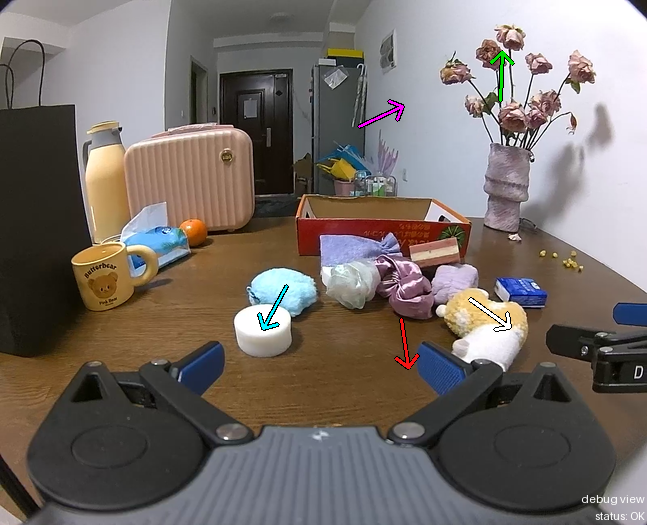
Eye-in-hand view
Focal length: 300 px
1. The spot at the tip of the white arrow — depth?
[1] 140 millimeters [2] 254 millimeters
2
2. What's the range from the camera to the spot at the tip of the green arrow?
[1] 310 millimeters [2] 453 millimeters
2
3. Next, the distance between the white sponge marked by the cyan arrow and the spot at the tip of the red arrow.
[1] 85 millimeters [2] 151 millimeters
2
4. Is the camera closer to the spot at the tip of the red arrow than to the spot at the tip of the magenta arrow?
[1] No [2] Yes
2
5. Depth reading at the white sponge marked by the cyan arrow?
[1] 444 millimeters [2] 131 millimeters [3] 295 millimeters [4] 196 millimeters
3
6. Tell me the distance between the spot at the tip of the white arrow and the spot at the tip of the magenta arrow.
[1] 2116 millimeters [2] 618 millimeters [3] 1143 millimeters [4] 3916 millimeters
1
